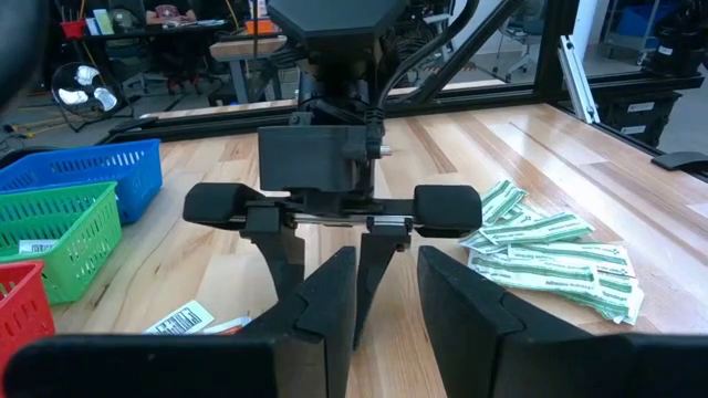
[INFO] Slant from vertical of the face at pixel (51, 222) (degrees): 9
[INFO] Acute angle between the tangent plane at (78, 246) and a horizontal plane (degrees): 77
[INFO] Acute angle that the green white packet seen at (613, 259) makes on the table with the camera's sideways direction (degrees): 9
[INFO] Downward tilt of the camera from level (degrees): 31
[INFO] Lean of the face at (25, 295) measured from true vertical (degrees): 9
